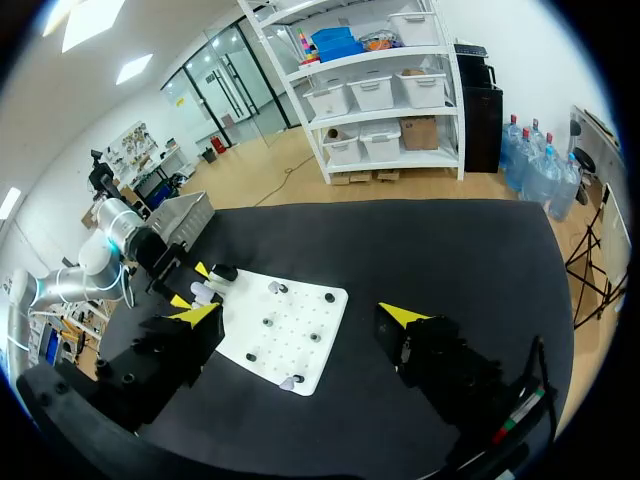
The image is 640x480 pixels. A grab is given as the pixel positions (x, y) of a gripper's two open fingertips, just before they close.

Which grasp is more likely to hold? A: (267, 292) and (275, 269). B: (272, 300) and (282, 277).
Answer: B

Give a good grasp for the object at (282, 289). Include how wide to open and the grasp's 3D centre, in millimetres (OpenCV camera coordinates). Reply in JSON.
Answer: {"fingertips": [[277, 304], [278, 274]], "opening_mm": 56, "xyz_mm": [-47, 90, 332]}

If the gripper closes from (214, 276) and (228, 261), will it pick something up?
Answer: No

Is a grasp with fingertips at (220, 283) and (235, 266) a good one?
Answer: Yes

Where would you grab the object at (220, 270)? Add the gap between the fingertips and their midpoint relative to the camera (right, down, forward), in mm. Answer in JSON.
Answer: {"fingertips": [[221, 286], [233, 263]], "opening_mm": 54, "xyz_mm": [-157, 83, 393]}

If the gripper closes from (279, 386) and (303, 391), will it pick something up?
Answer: Yes

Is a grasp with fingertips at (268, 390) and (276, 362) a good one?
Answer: No

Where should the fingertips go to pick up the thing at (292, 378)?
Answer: [[289, 367], [294, 398]]

